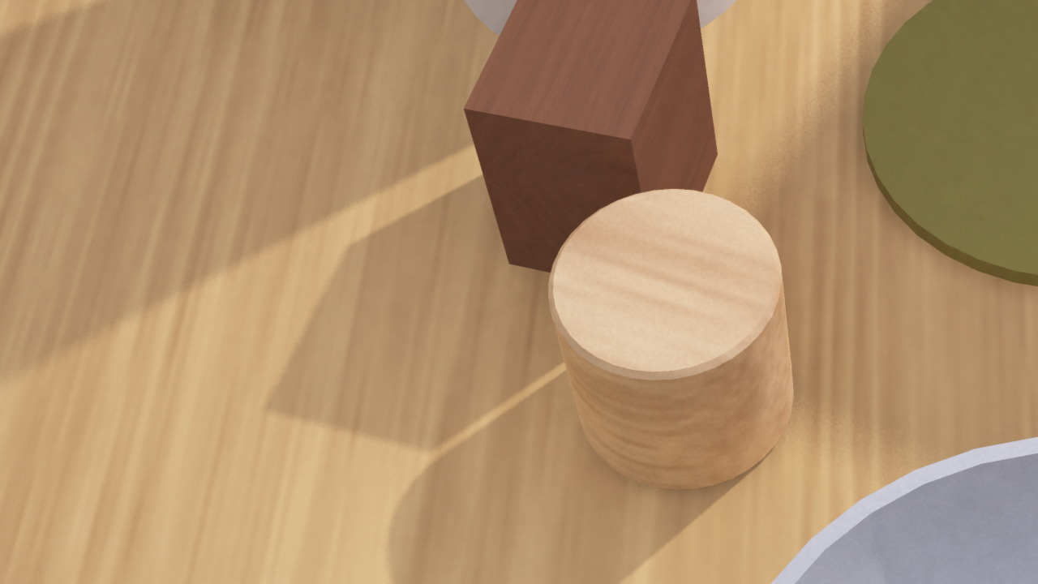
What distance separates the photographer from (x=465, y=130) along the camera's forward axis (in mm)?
438

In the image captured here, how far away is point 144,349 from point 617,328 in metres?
0.119

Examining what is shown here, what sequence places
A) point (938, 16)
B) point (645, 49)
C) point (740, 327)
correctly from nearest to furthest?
point (740, 327) → point (645, 49) → point (938, 16)

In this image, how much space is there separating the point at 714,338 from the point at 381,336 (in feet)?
0.296

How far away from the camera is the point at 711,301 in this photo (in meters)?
0.350

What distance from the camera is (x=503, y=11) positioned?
444 millimetres

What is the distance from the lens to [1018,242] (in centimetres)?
39.1

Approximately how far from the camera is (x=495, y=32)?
454 millimetres

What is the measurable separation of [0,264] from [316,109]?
7.9 centimetres

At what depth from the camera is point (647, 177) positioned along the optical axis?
1.237 ft

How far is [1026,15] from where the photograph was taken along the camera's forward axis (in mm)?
425

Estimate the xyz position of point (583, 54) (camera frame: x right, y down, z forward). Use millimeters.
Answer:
(12, -46, 377)

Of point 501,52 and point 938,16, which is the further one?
point 938,16

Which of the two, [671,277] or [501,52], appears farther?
[501,52]

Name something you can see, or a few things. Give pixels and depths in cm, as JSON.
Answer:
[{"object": "block", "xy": [589, 114], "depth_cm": 36.8}]

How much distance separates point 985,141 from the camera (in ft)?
1.335

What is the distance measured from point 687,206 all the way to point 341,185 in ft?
0.332

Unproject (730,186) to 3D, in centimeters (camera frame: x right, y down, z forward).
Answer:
(4.5, -2.3, 41.7)
